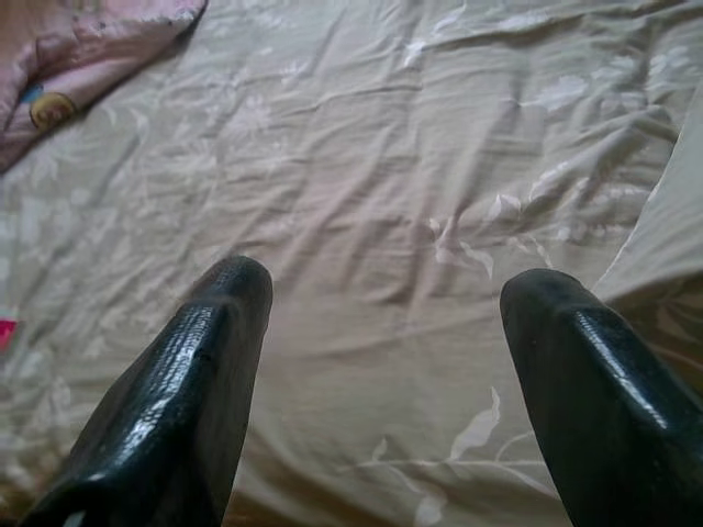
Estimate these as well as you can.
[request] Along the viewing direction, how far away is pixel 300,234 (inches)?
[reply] Somewhere near 20.1 in.
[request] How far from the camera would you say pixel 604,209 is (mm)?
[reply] I'd estimate 429 mm.
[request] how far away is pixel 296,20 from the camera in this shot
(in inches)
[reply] Pixel 296,20 sits about 29.4 in away.
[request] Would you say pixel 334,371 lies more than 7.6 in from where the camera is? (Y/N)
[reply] Y.
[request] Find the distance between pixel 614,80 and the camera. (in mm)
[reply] I'd estimate 514 mm.
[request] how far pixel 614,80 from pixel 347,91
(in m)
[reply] The distance is about 0.341 m.
